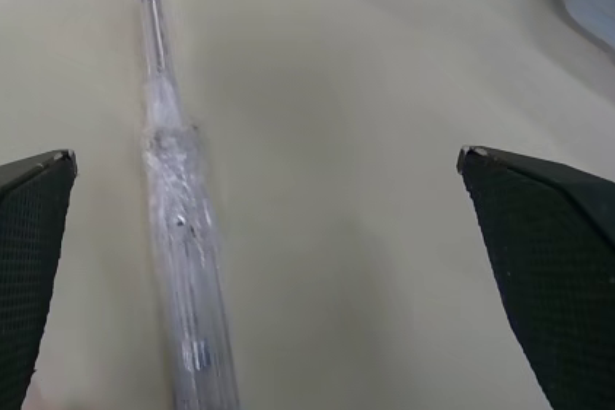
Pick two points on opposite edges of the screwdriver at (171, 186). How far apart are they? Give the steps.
Real size ≈ 1.4 cm
Endpoints: (148, 190), (207, 181)
Size in pixels = sqrt((207 - 148)^2 + (190 - 181)^2) = 60 px
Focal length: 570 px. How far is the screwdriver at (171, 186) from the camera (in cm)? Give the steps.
Depth = focal length * real size / size in pixels = 570 * 1.4 / 60 = 13.3 cm
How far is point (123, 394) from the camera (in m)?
0.123
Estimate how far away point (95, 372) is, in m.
0.124
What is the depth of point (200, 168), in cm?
13.7
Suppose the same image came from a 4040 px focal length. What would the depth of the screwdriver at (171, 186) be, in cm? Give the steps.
Depth = focal length * real size / size in pixels = 4040 * 1.4 / 60 = 94.3 cm
